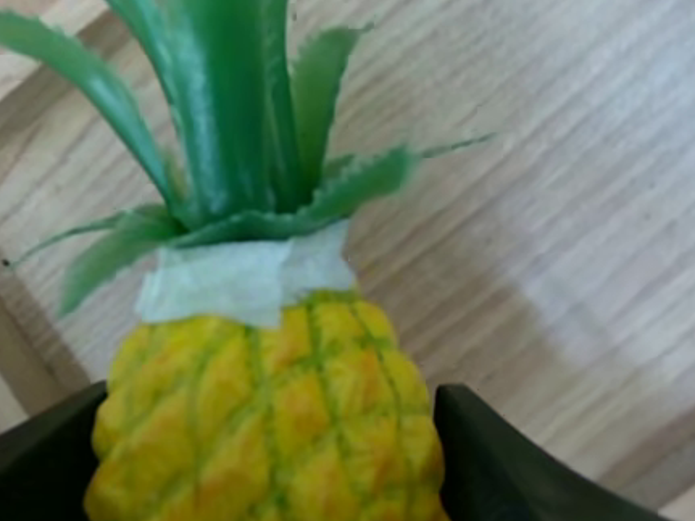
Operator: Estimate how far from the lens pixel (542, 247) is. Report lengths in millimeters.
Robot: 132mm
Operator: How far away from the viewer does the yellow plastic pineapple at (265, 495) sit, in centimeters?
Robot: 7.9cm
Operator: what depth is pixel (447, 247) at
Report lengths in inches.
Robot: 5.3in
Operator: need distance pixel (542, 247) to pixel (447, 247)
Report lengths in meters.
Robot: 0.020m
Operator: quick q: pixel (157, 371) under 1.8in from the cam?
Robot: no
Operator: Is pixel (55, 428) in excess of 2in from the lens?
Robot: yes
